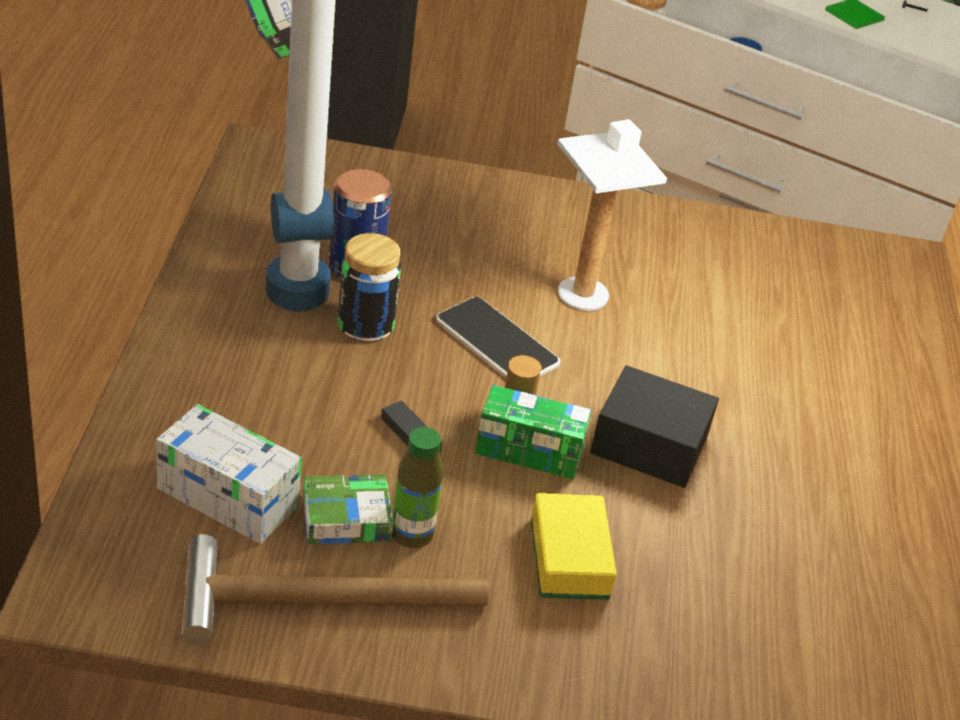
| the bottle at 418,489 camera range | 4.8ft |
| sensor-to-jar at 369,287 distance | 5.5ft |
| Euclidean distance the box at 532,431 to the hammer at 305,590 | 1.0ft |
| the box at 532,431 distance from viewpoint | 5.2ft |
| point 601,576 depth (from camera) | 4.8ft |
| true distance the bottle at 418,489 to the jar at 369,287 | 1.0ft |
